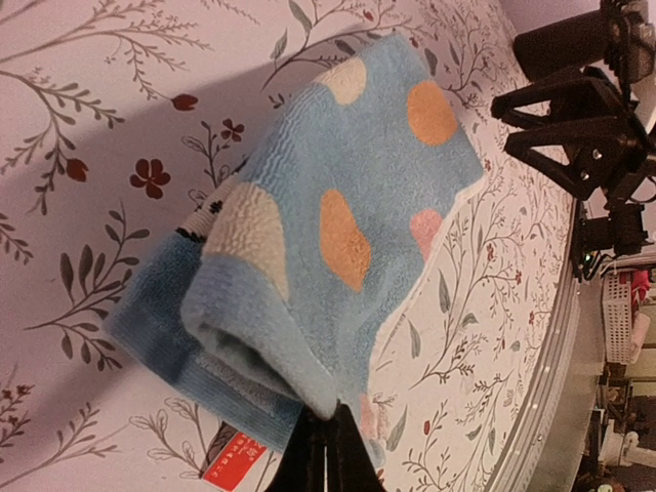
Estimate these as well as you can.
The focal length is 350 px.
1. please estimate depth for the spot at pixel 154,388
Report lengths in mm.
119 millimetres or so.
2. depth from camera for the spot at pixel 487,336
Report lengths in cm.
Somewhere near 27.5 centimetres.
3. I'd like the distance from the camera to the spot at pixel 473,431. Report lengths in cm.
The spot at pixel 473,431 sits about 25.2 centimetres away.
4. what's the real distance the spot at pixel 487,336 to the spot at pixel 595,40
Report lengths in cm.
Roughly 50.2 centimetres.
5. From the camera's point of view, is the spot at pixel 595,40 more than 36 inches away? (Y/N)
N.
